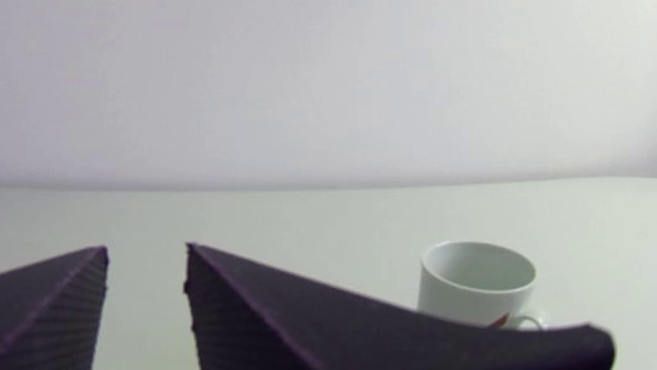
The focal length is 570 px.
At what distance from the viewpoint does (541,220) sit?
748 mm

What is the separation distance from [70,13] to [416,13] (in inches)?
19.10

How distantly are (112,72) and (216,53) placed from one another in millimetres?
142

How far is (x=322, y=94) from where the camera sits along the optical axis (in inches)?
31.17

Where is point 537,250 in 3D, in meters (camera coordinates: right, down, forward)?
(0.254, 0.081, 0.650)

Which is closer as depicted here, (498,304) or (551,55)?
(498,304)

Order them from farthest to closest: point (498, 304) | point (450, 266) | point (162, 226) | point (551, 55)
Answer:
point (551, 55) > point (162, 226) > point (450, 266) > point (498, 304)

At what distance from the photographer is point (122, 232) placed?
61.8 centimetres

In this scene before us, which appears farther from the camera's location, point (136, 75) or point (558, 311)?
point (136, 75)

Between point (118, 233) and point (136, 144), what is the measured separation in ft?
0.567

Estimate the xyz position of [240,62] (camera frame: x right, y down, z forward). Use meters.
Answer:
(-0.116, -0.164, 0.746)

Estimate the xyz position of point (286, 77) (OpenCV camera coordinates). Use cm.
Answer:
(-5.6, -14.6, 76.9)

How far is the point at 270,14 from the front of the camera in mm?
738

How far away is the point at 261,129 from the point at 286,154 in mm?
52

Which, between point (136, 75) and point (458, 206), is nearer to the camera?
point (136, 75)

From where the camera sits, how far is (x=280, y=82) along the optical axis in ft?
2.523

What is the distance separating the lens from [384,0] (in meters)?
0.777

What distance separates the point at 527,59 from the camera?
870 mm

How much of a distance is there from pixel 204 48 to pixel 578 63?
630 mm

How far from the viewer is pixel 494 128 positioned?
2.907 feet

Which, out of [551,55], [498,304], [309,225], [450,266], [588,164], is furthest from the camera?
[588,164]

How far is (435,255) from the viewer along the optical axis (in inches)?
15.62

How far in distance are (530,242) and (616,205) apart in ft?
0.832
